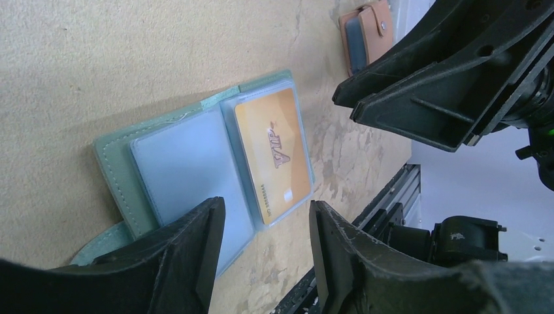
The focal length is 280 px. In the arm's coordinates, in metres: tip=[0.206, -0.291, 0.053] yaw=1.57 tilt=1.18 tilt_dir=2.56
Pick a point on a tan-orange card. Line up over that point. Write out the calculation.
Tan-orange card: at (268, 117)
Going straight down, the gripper lands at: (209, 199)
Error right in the picture: about 0.031 m
Error up in the picture: about 0.053 m
Picture right, in the arm's axes = (cos(yaw), sin(yaw)) = (cos(1.57), sin(1.57)) = (0.001, 1.000)
Picture up, in the arm's axes = (-sin(yaw), cos(yaw)) = (-1.000, 0.001)
Move = error right * picture right + error up * picture up = 0.031 * (0.001, 1.000) + 0.053 * (-1.000, 0.001) = (-0.053, 0.031) m
New position = tip + move = (0.206, -0.291) + (-0.053, 0.031) = (0.153, -0.260) m
Length of the move = sqrt((-0.053)^2 + 0.031^2) = 0.061 m
Lined up already (within 0.02 m)? 0.061 >= 0.02, so no
